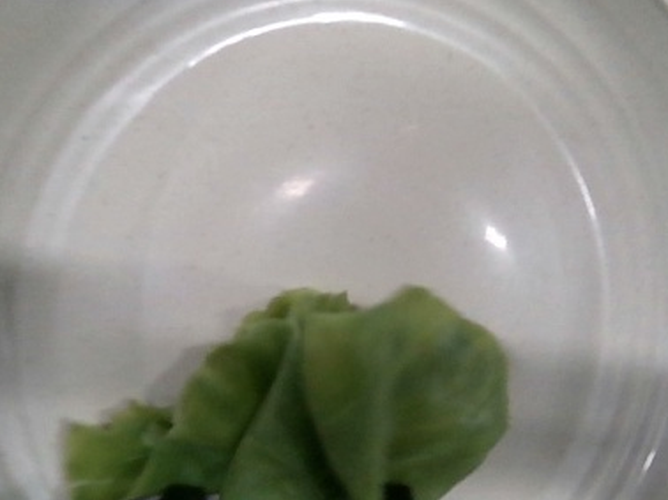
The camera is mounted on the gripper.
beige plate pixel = (292, 83)
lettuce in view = Yes
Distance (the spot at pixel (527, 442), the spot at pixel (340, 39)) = 108 mm
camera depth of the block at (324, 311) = Can't see any block
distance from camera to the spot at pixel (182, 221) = 147 mm
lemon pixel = Not in view
